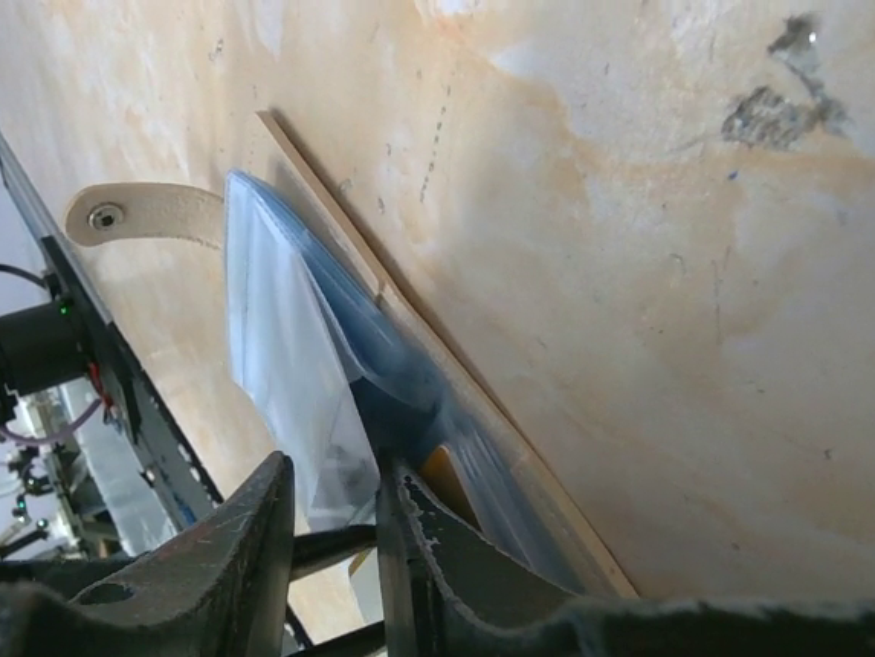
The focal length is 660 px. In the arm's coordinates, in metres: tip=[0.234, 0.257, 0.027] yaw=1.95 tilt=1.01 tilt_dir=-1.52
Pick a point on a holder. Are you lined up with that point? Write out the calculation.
Holder: pixel (316, 304)
Spot straight below the gripper: (341, 460)
Error right in the image ≈ -0.013 m
Error up in the image ≈ 0.033 m
Image right, in the arm's axes = (cos(yaw), sin(yaw)) = (cos(1.95), sin(1.95)) = (-0.370, 0.929)
Image up, in the arm's axes = (-sin(yaw), cos(yaw)) = (-0.929, -0.370)
Move = error right × image right + error up × image up = -0.013 × (-0.370, 0.929) + 0.033 × (-0.929, -0.370) = (-0.026, -0.024) m
Goal = tip + move = (0.234, 0.257) + (-0.026, -0.024) = (0.208, 0.233) m
Distance to move = √((-0.026)² + (-0.024)²) = 0.035 m
Lined up (within 0.02 m)? 0.035 ≥ 0.02, so no
